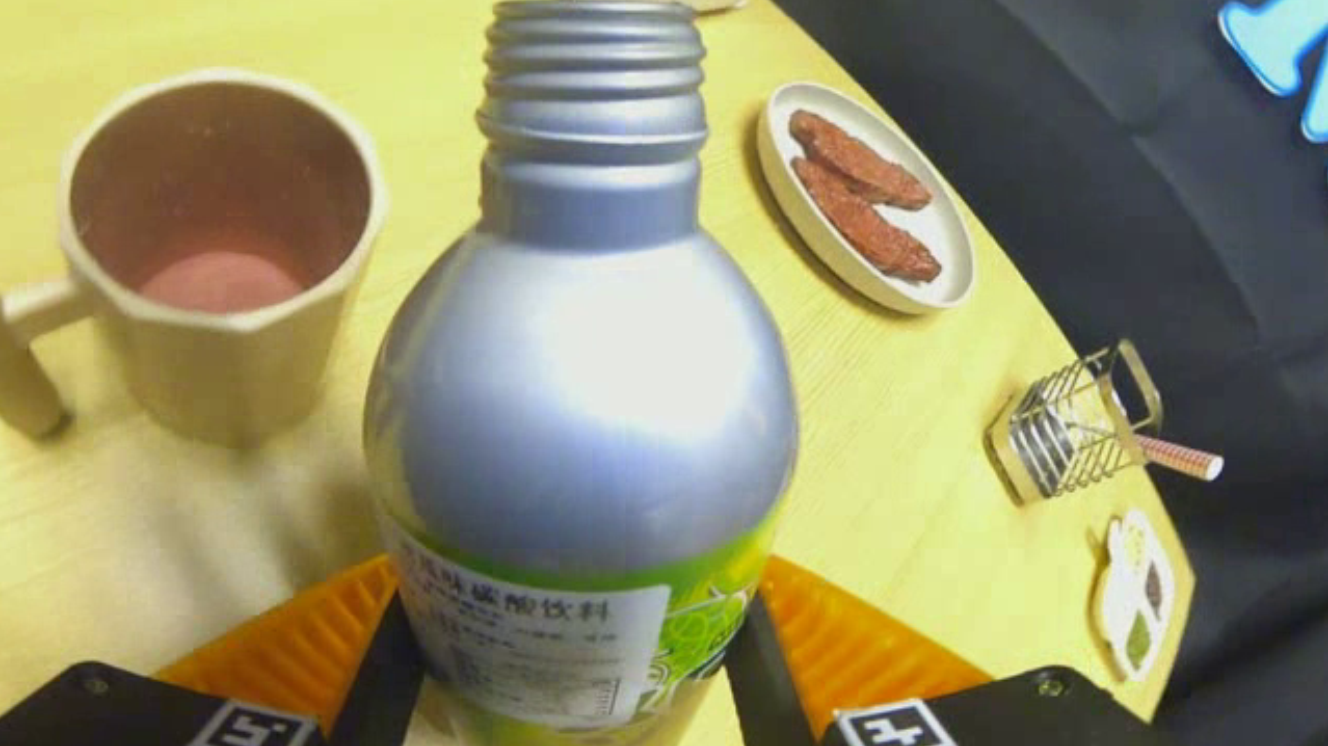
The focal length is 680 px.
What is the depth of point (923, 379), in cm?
38.9
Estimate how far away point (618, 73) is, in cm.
7.5
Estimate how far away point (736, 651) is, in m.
0.11
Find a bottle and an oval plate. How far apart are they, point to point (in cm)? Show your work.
Bottle: at (582, 414), depth ~ 7.5 cm
Oval plate: at (934, 221), depth ~ 47.7 cm
Difference across the image ~ 28.8 cm
Depth difference = 47.7 - 7.5 = 40.2 cm
Straight-line distance = sqrt(difference across the image**2 + depth difference**2) = sqrt(28.8**2 + 40.2**2) = 49.5 cm
